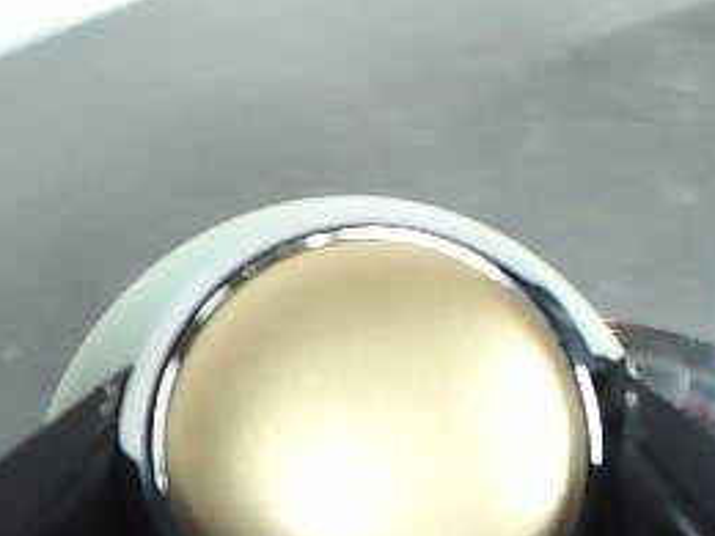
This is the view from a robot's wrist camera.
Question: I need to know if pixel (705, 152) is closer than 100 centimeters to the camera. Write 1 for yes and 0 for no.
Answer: 1

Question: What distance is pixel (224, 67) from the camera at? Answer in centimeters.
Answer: Approximately 74.4 centimeters.

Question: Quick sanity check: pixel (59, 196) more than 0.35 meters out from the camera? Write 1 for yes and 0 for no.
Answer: 1

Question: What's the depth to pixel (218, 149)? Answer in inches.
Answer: Approximately 27.4 inches.

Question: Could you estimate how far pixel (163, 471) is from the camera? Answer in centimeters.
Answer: Approximately 10.4 centimeters.

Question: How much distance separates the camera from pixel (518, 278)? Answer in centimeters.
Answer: Approximately 11.2 centimeters.

